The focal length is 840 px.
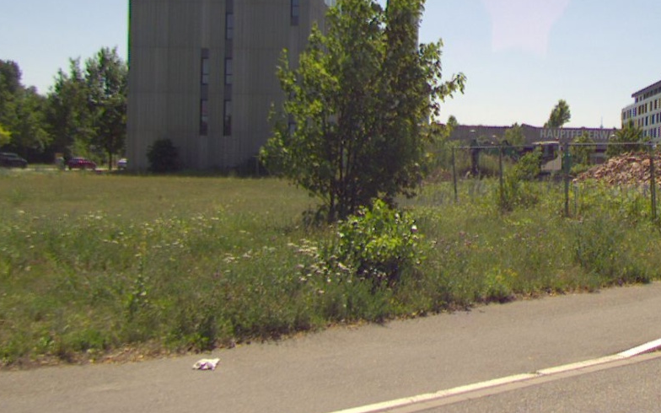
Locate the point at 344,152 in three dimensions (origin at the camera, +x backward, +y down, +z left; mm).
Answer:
(-17112, -1068, -321)

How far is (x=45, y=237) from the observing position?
11.9 metres

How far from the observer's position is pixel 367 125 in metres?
16.3

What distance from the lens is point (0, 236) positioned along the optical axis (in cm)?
1069

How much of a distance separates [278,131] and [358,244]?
287 inches

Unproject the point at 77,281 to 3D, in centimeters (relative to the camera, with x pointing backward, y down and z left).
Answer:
(-885, 71, 247)

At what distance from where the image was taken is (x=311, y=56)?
53.7ft

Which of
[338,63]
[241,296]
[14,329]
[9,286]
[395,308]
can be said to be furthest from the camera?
[338,63]

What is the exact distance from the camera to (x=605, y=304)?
8868 mm

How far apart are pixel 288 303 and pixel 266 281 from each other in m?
0.59

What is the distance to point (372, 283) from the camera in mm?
8754

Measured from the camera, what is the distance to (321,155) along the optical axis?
1582 cm

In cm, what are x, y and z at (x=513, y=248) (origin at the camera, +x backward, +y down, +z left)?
(-1141, 56, -254)

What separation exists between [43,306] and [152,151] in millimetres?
72509

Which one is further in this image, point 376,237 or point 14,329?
point 376,237

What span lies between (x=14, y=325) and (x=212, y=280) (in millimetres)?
2182

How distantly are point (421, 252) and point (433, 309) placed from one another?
1057 millimetres

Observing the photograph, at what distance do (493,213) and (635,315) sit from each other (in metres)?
12.5

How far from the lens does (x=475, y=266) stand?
1007 centimetres

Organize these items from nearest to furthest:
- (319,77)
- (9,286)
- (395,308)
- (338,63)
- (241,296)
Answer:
(241,296) → (395,308) → (9,286) → (338,63) → (319,77)

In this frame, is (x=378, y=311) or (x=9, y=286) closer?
(x=378, y=311)

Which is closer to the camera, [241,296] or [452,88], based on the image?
[241,296]

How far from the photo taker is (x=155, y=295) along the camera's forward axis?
8.39 metres
